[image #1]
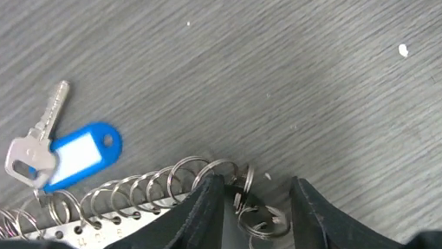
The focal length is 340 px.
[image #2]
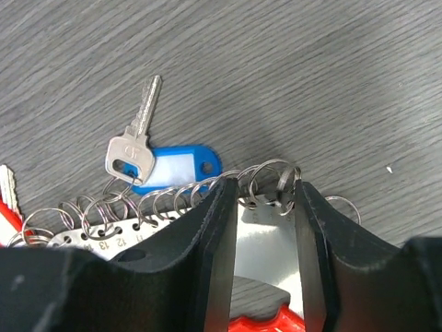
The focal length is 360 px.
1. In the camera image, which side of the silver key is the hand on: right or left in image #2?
right
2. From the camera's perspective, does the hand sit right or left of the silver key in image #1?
right
